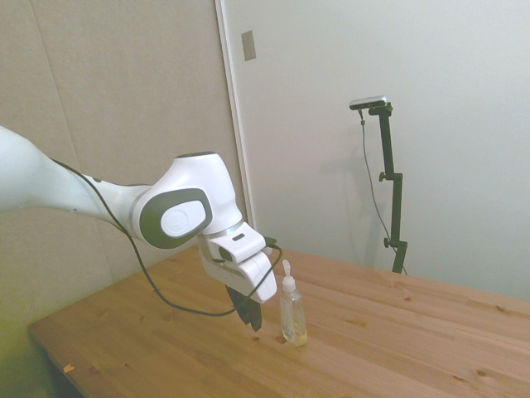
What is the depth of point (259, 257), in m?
0.530
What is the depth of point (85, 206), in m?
0.509
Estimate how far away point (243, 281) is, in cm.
55.2
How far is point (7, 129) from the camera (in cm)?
37.2
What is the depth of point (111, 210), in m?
0.538
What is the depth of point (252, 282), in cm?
51.6
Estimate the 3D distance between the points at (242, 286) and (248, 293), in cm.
1.6
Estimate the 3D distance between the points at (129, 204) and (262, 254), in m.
0.223
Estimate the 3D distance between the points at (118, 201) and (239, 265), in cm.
22.8
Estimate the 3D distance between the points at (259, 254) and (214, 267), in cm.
13.7
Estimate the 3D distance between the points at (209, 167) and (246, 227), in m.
0.123
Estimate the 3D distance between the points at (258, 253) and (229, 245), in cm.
5.0
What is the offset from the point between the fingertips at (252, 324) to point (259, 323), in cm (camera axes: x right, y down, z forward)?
1.3, -1.0, -2.3
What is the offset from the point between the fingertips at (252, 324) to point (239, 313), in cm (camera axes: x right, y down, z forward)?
-2.6, -2.3, 0.0
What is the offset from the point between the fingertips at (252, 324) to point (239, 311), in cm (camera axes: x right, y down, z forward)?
-2.6, -2.6, -0.1
